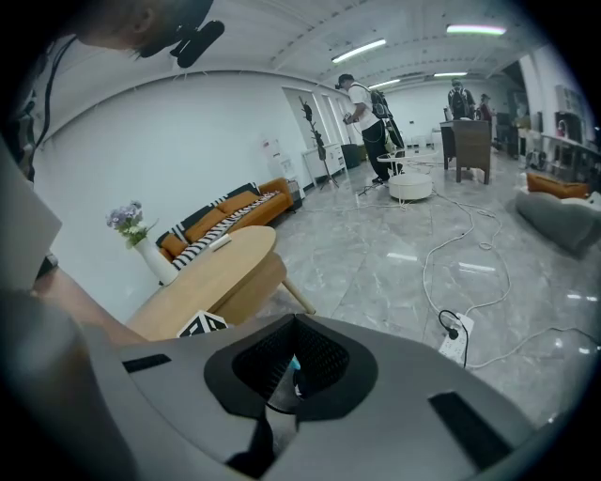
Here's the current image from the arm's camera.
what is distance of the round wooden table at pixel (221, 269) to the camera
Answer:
Roughly 0.446 metres.
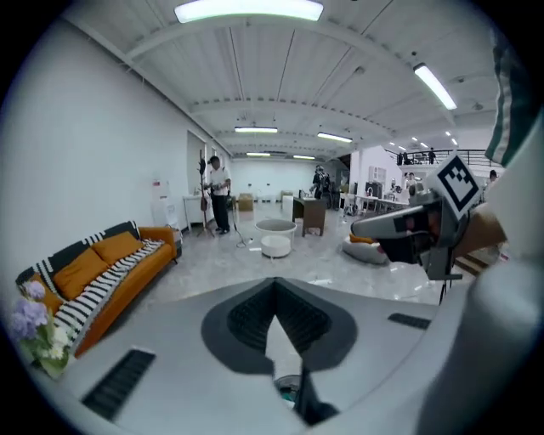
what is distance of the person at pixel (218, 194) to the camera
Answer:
Roughly 2.468 metres.
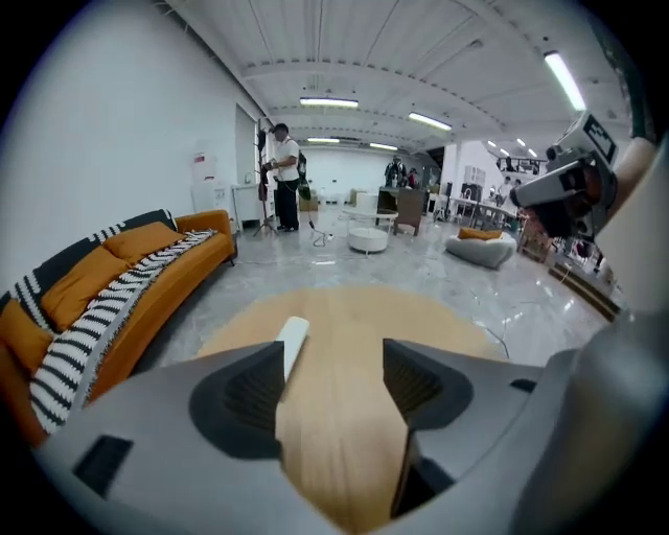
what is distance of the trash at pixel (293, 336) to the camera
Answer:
Roughly 0.195 metres.
